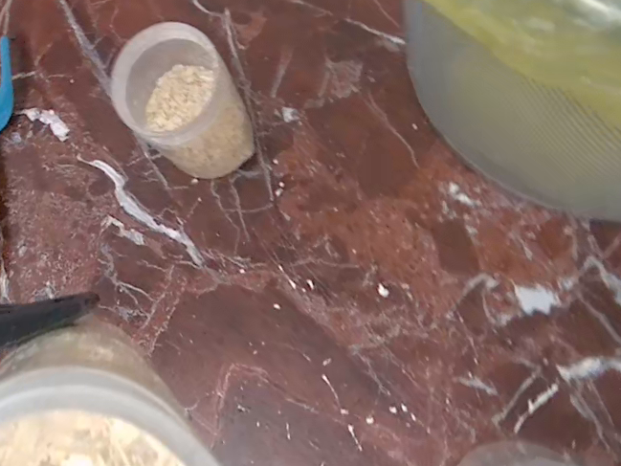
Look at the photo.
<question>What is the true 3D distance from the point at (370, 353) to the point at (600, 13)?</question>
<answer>30.2 cm</answer>
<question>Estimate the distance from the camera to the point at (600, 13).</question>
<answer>17.6 cm</answer>
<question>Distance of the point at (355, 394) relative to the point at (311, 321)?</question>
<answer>4.7 cm</answer>
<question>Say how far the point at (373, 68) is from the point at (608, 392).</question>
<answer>21.2 cm</answer>
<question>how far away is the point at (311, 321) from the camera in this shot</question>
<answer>45.7 cm</answer>
